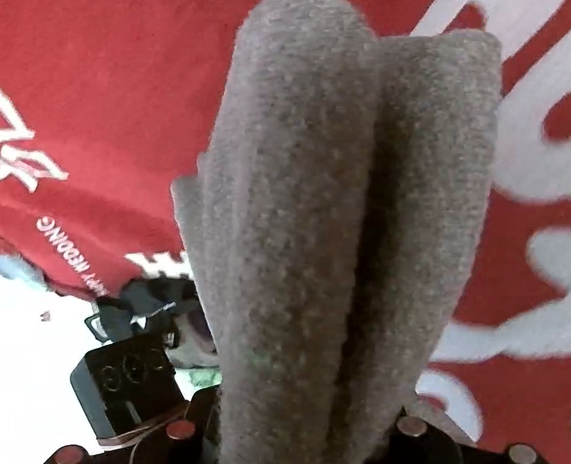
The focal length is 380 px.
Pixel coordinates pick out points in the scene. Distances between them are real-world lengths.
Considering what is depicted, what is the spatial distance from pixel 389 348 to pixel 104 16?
24.6 cm

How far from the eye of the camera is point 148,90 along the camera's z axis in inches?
10.43

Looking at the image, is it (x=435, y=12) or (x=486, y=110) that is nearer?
(x=486, y=110)

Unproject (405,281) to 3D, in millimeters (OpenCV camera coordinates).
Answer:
(21, 9, 61)

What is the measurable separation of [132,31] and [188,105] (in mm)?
93

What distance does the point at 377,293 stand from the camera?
6.4cm

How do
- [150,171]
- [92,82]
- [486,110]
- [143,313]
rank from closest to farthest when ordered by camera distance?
[486,110] < [92,82] < [150,171] < [143,313]

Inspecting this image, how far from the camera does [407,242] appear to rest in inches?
2.38

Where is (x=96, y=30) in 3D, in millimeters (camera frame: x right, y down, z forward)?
(-126, -137, 198)

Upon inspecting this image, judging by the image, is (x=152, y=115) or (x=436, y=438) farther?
(x=152, y=115)

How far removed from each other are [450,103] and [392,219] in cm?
2.3

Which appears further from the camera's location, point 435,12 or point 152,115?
point 152,115

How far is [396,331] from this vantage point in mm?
63

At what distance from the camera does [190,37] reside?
0.223 m

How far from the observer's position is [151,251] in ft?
2.092

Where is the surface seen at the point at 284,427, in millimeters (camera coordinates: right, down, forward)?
(0, 33, 56)

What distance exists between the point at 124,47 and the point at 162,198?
0.252 metres

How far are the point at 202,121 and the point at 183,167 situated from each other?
0.254 ft

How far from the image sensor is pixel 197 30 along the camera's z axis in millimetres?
219

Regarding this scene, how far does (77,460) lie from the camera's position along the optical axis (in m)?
0.063

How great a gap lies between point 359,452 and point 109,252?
0.656 metres

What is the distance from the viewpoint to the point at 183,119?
1.014ft

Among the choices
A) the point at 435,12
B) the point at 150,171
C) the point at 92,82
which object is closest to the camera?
the point at 435,12
